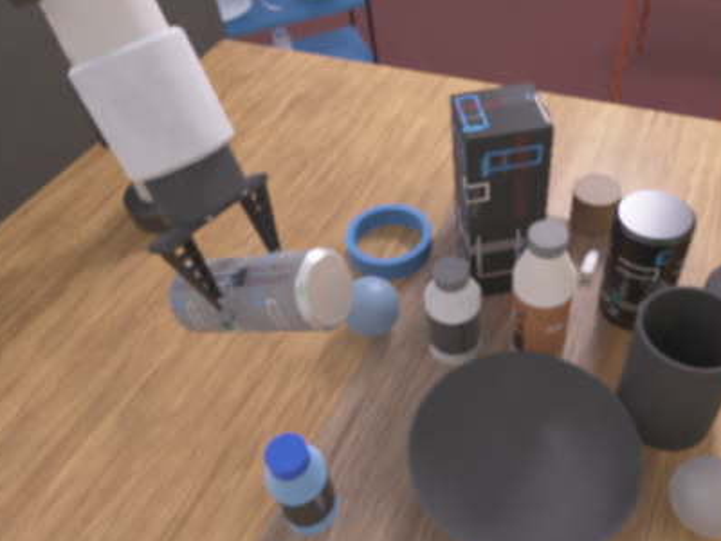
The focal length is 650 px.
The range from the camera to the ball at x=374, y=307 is 589 millimeters.
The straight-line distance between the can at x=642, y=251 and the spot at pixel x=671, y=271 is 37 millimeters.
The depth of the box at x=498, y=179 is 533 millimeters.
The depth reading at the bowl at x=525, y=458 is 516 millimeters.
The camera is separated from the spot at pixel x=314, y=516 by 487 millimeters.
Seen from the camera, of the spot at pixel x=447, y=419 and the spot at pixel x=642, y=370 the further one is the spot at pixel x=447, y=419.
